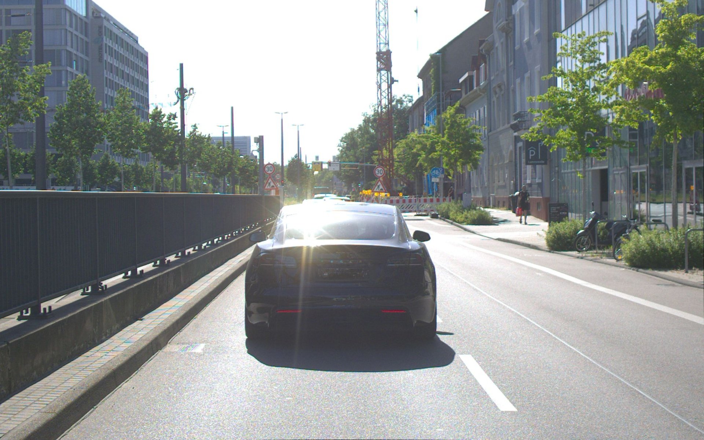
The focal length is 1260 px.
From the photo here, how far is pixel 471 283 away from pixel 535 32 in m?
50.1

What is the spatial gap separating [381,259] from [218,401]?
2969mm

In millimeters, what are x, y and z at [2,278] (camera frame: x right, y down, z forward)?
(-2393, 430, 8647)

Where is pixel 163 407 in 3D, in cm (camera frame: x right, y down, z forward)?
(-134, 138, 908)

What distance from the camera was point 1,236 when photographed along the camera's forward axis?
343 inches

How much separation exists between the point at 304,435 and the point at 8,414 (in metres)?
1.86

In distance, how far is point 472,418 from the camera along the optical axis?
8.73m

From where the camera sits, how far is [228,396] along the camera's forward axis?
959 centimetres

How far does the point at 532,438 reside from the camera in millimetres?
8015

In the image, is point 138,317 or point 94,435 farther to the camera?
point 138,317

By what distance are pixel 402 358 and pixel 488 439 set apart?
3920 mm

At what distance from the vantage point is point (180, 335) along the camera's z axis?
1299cm

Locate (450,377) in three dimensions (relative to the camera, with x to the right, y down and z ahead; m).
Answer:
(0.86, 1.37, 10.74)

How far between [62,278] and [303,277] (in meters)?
2.31

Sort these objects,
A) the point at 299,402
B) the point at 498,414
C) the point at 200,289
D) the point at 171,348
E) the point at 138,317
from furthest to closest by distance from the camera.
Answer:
the point at 200,289 > the point at 138,317 > the point at 171,348 > the point at 299,402 > the point at 498,414

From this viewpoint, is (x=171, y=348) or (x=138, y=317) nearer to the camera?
(x=171, y=348)

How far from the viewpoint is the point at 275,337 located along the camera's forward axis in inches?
485

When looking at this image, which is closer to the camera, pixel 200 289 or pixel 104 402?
pixel 104 402

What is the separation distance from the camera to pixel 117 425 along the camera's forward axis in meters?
8.34

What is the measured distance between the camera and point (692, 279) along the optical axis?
77.5 ft

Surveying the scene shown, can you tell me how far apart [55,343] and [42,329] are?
0.50 feet

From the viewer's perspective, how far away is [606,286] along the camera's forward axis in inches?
866

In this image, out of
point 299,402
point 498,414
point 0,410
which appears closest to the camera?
point 0,410
